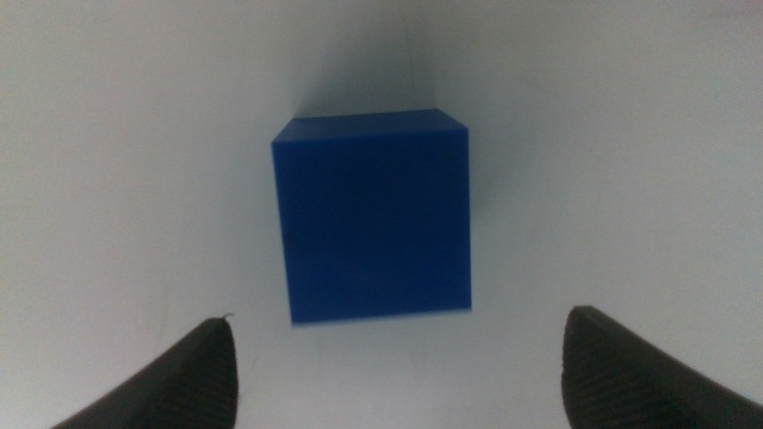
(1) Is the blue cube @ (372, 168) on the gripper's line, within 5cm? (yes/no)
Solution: Yes.
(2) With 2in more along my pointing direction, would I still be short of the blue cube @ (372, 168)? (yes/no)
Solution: No.
